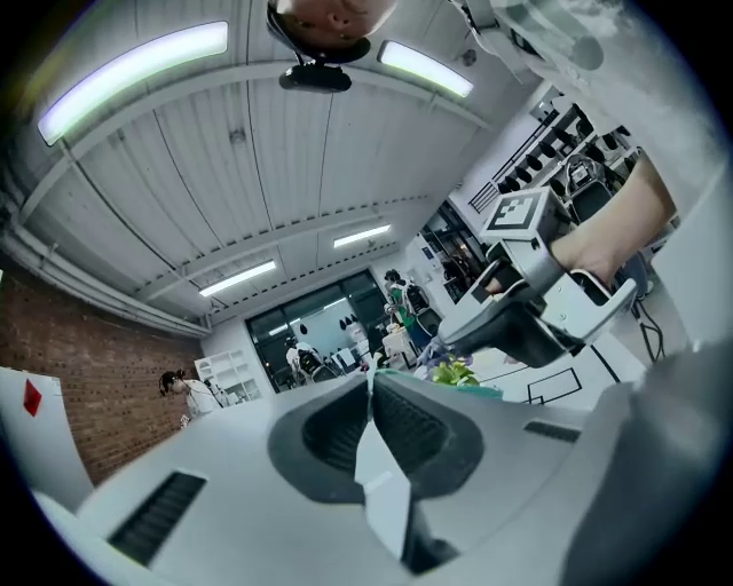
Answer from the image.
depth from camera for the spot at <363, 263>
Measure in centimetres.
466.6 cm.

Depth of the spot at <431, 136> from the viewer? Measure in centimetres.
191.8 cm from the camera.

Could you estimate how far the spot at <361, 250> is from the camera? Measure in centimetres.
It's 437.7 cm away.

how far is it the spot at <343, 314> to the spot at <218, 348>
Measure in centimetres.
Somewhere around 294.3 cm.

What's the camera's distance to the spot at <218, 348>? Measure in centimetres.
I'd say 282.1 cm.

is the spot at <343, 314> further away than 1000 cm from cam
no

